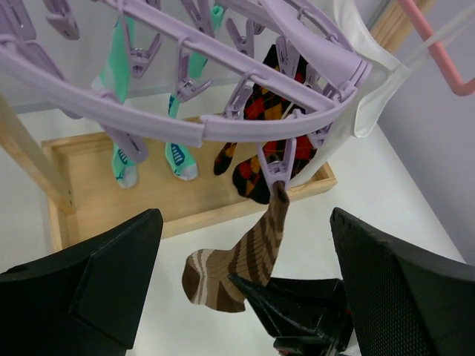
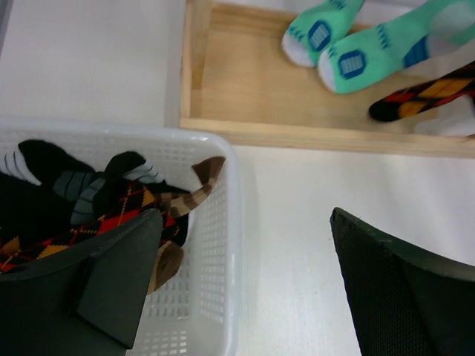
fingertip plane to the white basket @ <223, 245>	0.072 m.
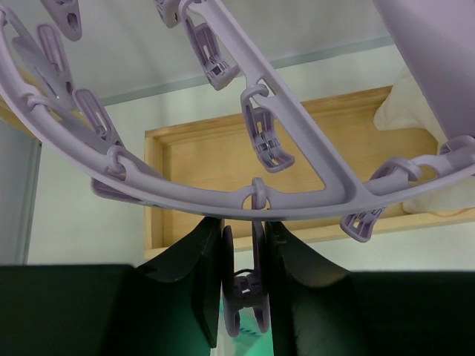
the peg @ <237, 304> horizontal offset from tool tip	0.002 m left.
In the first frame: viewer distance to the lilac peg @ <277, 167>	0.239 m.
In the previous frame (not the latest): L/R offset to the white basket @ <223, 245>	0.022 m left.
